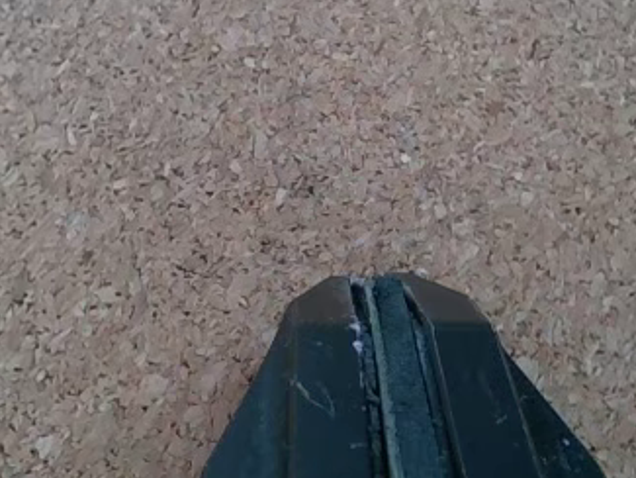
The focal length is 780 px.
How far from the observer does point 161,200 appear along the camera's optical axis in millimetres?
114

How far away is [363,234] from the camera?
113 mm

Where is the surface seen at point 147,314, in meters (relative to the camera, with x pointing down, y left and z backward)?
(0.010, 0.024, -0.107)

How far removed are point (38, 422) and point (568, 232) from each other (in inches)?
3.11

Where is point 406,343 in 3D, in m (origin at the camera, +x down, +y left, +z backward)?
(0.011, -0.009, -0.079)

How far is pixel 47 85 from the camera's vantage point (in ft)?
0.401

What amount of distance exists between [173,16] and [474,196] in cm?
5.8

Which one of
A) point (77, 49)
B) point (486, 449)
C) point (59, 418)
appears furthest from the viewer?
point (77, 49)

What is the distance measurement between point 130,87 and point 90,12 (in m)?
0.017

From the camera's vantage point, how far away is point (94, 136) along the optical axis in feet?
0.389

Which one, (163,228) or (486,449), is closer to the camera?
(486,449)

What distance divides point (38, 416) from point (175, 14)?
0.225 feet

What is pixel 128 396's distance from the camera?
102mm

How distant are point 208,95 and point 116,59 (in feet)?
0.055

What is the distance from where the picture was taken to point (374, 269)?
110mm

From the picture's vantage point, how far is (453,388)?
0.230ft

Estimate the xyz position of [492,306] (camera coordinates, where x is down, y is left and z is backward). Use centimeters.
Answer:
(0.9, -2.4, -10.9)

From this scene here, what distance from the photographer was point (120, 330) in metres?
0.106

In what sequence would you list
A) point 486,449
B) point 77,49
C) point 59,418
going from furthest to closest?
point 77,49
point 59,418
point 486,449

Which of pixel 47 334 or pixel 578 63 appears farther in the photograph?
pixel 578 63

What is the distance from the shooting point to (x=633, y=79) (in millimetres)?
126

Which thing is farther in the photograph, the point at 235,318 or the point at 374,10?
the point at 374,10

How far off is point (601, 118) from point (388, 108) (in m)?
0.034
